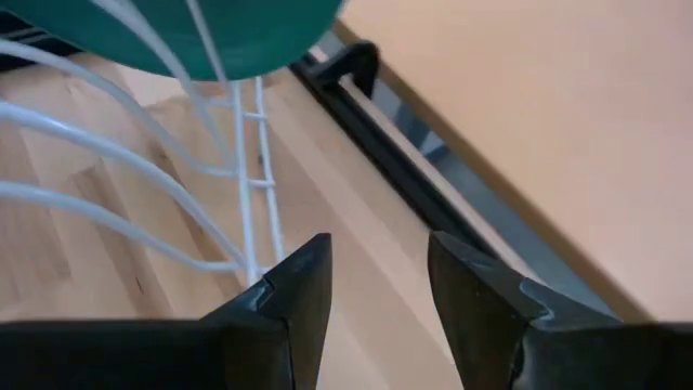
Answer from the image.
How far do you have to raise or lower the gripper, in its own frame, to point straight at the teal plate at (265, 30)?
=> up 2.9 inches
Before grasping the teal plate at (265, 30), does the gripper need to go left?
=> yes
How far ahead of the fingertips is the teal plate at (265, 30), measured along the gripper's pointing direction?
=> about 5.6 inches
